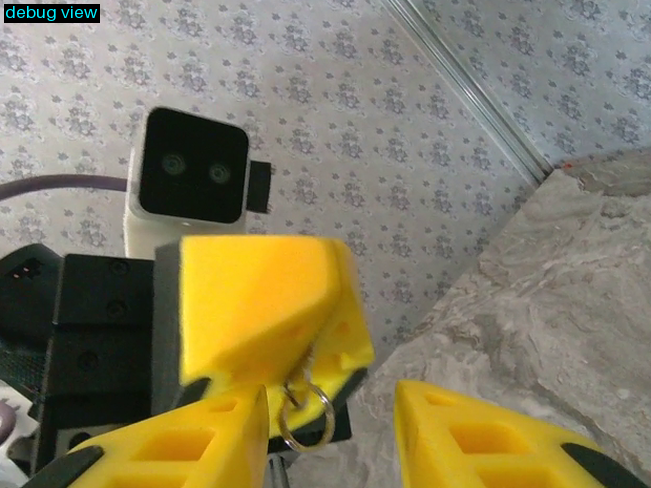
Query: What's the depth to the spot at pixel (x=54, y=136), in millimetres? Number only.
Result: 587
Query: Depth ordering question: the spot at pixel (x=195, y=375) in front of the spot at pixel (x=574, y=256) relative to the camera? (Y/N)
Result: Y
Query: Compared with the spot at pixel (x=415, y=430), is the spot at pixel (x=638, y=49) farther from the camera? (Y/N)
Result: Y
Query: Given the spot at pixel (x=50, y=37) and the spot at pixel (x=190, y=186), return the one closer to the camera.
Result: spot at pixel (x=190, y=186)
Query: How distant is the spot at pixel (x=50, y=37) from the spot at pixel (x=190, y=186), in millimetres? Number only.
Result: 589
